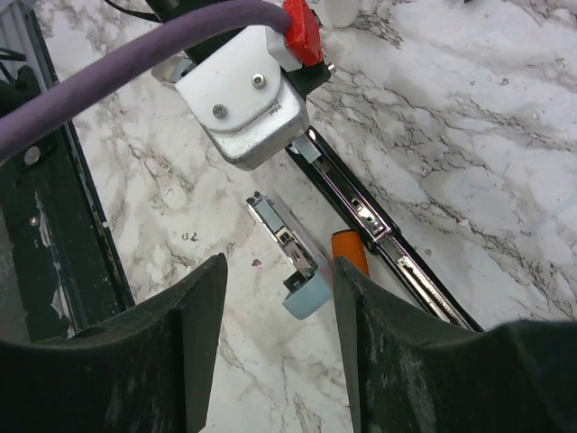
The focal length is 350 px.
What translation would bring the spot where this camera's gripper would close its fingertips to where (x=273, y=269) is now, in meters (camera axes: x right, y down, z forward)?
(-0.011, 0.028, 0.184)

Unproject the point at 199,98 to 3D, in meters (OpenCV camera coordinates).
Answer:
(-0.038, -0.050, 0.146)

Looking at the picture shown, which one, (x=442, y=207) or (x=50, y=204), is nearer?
(x=442, y=207)

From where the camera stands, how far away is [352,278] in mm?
113

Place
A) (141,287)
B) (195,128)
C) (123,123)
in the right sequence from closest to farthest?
(141,287) → (195,128) → (123,123)

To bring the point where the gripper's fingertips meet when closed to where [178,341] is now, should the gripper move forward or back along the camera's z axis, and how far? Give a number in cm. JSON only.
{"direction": "back", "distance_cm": 6.1}

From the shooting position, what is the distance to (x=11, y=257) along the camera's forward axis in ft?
1.504

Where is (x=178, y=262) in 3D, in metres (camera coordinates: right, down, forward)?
(-0.118, 0.046, 0.371)

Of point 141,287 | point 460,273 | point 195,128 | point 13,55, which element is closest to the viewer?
point 460,273

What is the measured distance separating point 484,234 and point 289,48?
231mm

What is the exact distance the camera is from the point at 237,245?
35.3 cm

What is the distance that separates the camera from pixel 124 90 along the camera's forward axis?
476mm

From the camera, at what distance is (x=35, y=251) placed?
0.446 metres

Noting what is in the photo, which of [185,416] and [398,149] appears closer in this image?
[185,416]

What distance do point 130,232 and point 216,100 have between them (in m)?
0.309

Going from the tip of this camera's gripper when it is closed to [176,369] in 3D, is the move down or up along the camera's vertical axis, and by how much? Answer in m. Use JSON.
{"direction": "down", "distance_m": 0.018}

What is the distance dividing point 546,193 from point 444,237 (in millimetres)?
84

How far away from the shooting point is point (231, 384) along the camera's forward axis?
316mm

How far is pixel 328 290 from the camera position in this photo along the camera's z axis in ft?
0.673

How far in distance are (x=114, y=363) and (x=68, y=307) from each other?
422 millimetres

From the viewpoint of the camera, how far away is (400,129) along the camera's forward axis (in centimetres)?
32.9

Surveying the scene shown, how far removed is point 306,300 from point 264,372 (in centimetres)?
14.2

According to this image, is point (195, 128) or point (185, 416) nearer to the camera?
point (185, 416)

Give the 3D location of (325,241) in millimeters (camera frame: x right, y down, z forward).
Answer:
(31, 20, 324)

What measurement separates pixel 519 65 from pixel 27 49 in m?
0.725

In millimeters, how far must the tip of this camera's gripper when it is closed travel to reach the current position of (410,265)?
160

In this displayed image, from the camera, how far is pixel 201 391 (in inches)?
4.33
